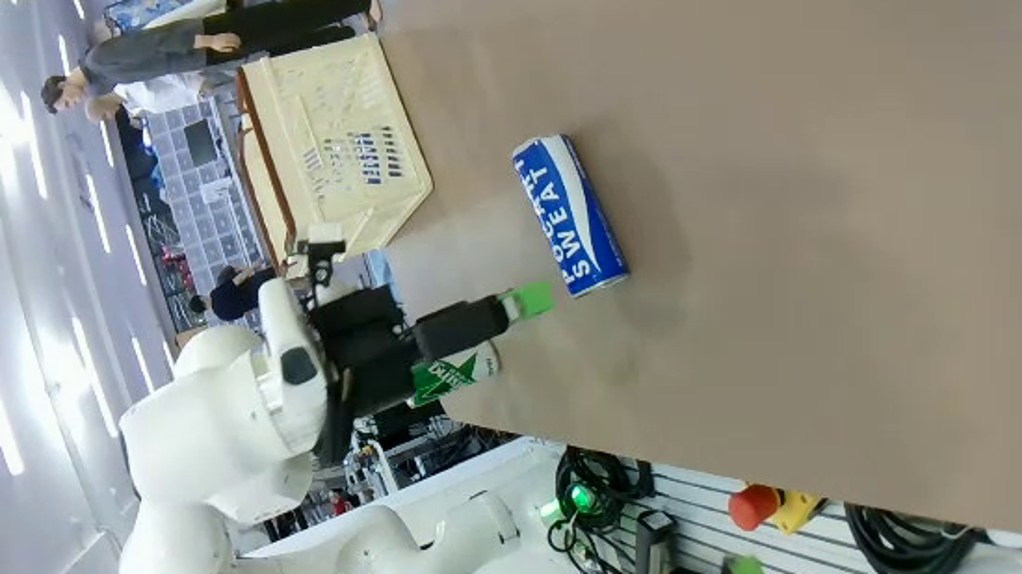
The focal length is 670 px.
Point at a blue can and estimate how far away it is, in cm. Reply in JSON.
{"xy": [569, 218], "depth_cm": 51.2}
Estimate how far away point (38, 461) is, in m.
2.45
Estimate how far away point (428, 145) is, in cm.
81.5
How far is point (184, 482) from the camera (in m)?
0.45
